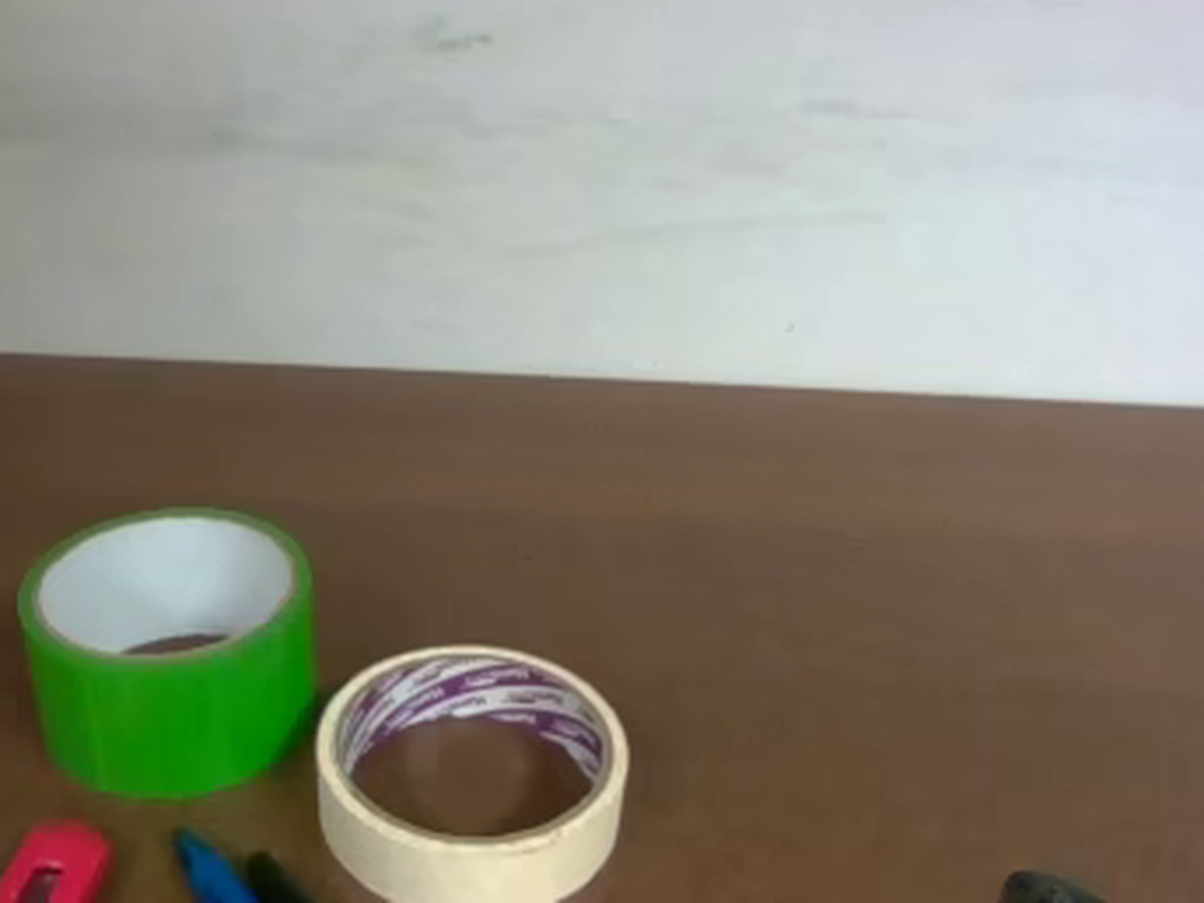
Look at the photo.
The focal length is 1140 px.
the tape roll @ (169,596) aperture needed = 3.2 inches.
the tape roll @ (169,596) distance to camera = 15.4 inches.
